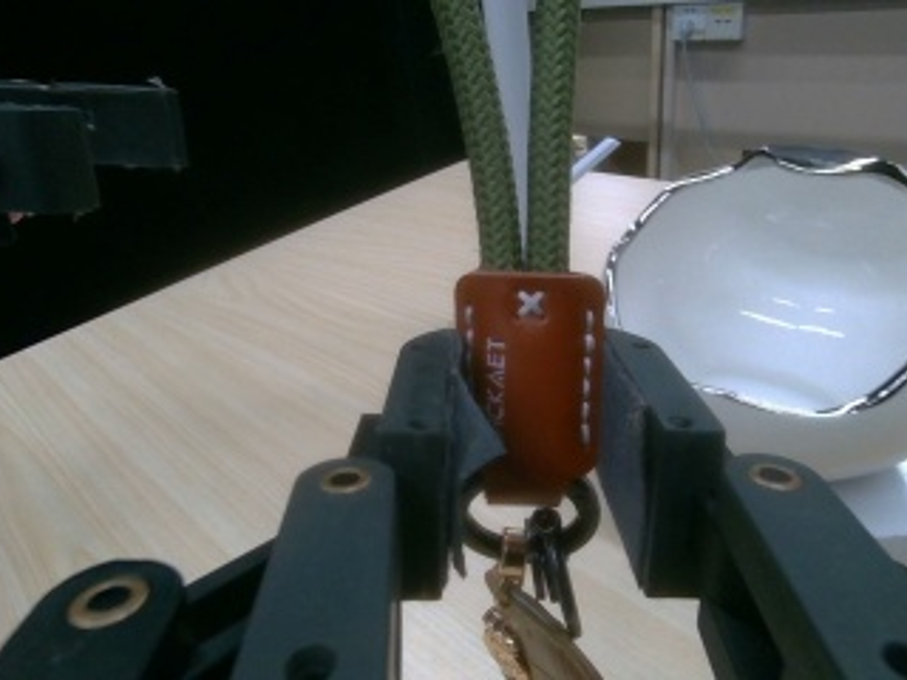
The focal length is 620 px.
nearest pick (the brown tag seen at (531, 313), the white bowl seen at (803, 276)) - the brown tag
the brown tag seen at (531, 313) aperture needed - 18 mm
